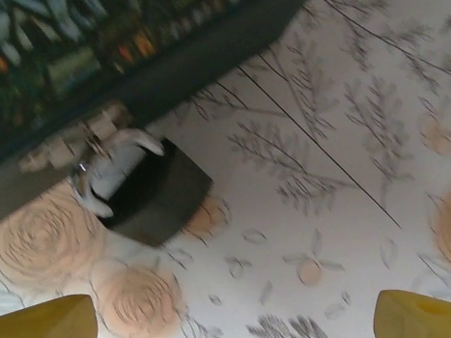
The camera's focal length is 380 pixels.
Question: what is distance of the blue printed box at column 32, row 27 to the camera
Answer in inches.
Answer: 2.4 inches

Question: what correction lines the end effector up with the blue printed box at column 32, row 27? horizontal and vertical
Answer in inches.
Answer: 1.4 inches left, 2.6 inches up

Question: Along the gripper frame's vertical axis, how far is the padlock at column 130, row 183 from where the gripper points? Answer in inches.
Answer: 0.8 inches up

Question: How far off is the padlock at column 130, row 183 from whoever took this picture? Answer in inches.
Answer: 4.4 inches

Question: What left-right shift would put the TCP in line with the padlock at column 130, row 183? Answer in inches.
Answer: 1.2 inches left

